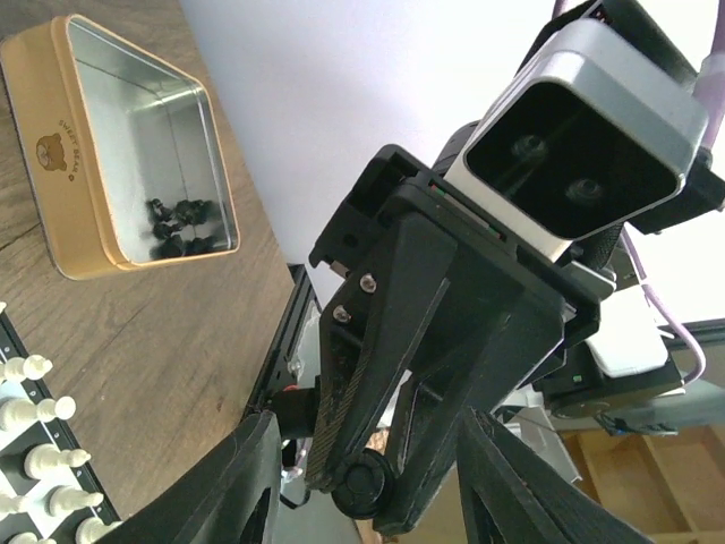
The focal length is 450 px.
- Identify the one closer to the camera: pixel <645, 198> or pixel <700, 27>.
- Pixel <645, 198> is nearer.
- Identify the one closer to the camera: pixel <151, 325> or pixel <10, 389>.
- Pixel <10, 389> is nearer.
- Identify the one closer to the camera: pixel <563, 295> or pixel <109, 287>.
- Pixel <563, 295> is nearer.
